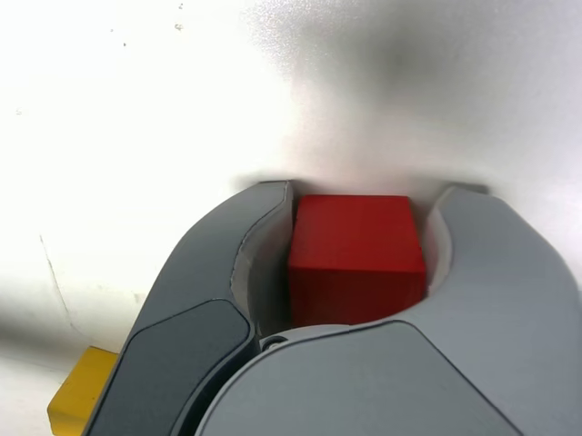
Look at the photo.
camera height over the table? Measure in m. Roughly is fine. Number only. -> 0.11
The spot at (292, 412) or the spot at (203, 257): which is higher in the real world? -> spot at (292, 412)
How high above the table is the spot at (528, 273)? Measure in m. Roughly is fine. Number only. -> 0.06
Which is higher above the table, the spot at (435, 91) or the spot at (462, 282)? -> spot at (462, 282)
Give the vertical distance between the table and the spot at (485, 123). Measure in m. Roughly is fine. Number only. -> 0.00
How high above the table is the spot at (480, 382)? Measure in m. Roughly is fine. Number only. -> 0.08
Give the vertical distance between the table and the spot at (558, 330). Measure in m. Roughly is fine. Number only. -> 0.07
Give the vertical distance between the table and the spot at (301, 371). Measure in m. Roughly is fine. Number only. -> 0.08
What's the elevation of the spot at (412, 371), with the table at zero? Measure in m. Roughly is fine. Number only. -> 0.08
